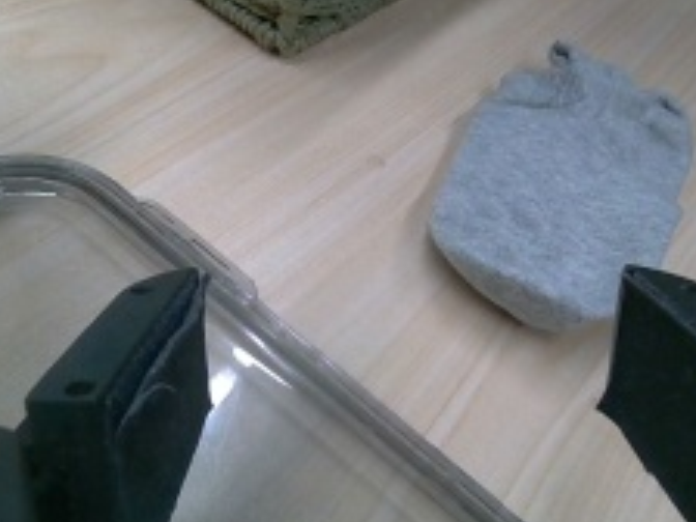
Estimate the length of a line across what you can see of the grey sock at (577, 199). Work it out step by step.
Physical size ≈ 7.2 cm
Edge pixels: (466, 144), (667, 244)
Size in pixels = sqrt((667 - 466)^2 + (244 - 144)^2) = 225 px
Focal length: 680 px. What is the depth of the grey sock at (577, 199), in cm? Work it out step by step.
Depth = focal length * physical size / size in pixels = 680 * 7.2 / 225 = 21.8 cm
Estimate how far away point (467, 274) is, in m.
0.190
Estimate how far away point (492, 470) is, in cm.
16.4
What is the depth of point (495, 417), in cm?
17.3
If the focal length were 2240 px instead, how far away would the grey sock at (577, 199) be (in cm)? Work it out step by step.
Depth = focal length * physical size / size in pixels = 2240 * 7.2 / 225 = 71.7 cm
